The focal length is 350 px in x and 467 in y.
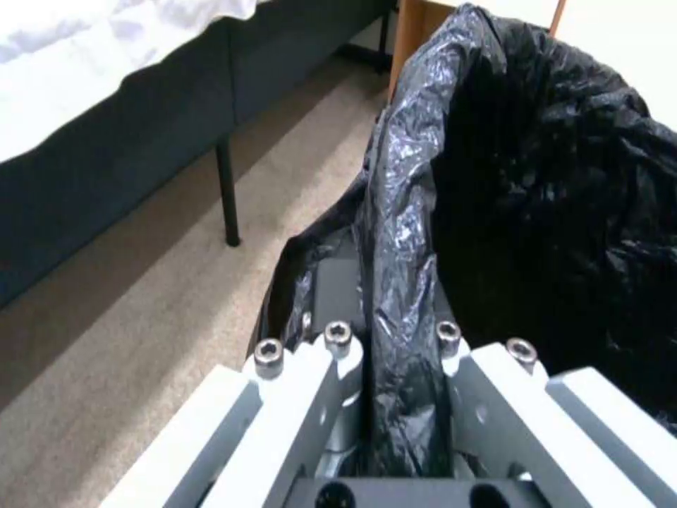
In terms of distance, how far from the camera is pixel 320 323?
9.6 centimetres

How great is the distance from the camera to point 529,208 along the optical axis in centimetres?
19.2

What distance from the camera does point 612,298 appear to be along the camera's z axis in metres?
0.187

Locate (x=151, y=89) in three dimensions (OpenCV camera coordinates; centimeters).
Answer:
(-21.3, -13.9, 39.3)

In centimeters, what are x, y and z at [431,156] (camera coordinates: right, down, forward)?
(3.0, -2.3, 11.0)

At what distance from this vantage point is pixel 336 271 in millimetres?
112

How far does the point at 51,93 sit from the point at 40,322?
1.371 ft

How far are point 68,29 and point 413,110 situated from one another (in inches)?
10.45

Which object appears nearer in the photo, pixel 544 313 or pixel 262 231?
pixel 544 313

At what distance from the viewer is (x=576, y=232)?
187 mm

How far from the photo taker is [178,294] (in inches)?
23.37

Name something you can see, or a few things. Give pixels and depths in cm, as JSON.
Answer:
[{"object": "crinkled black liner", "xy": [401, 297], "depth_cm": 9.2}]

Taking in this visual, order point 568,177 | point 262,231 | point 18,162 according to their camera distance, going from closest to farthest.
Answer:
point 568,177
point 18,162
point 262,231

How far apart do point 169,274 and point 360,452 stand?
0.609m

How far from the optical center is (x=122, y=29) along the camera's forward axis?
0.285 metres

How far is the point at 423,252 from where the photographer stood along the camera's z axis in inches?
3.84

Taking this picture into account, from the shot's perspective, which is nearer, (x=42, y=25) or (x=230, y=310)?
(x=42, y=25)

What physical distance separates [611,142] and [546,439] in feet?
0.527
